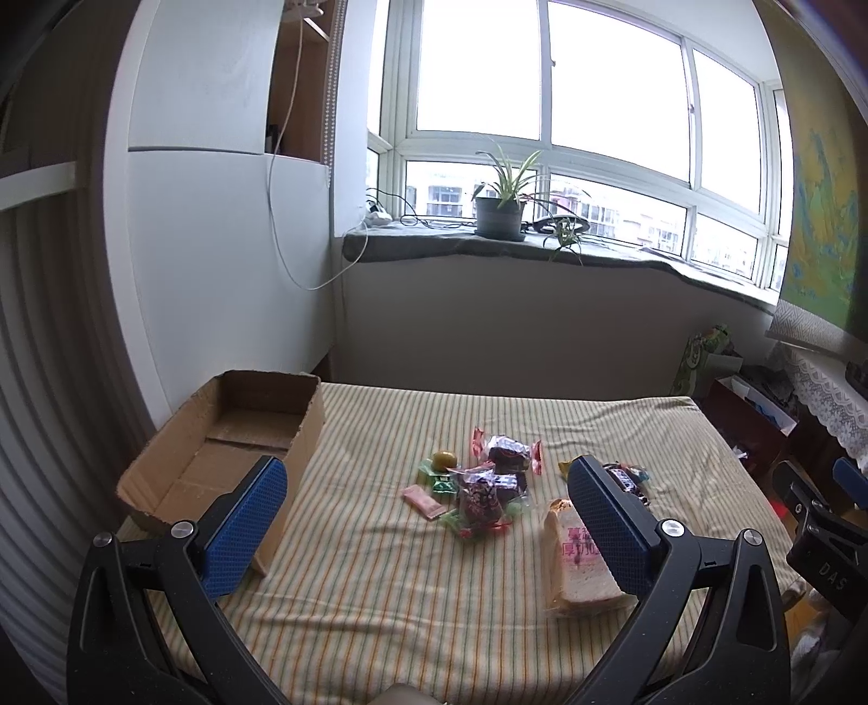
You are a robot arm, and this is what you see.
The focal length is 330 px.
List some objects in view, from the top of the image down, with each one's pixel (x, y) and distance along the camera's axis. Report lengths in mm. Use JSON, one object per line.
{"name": "potted spider plant", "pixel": [499, 217], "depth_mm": 827}
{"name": "brown cardboard box", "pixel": [202, 453], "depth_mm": 343}
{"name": "purple wrapped candy", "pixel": [509, 455], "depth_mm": 357}
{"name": "gold round candy", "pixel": [442, 461], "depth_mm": 360}
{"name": "green wrapped candy", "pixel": [427, 475], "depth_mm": 358}
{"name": "green wrapped candy", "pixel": [445, 488], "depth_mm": 333}
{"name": "purple wrapped candy", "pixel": [508, 489], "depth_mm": 319}
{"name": "purple wrapped candy", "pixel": [479, 506], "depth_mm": 280}
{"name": "packaged sliced bread", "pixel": [580, 582], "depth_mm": 199}

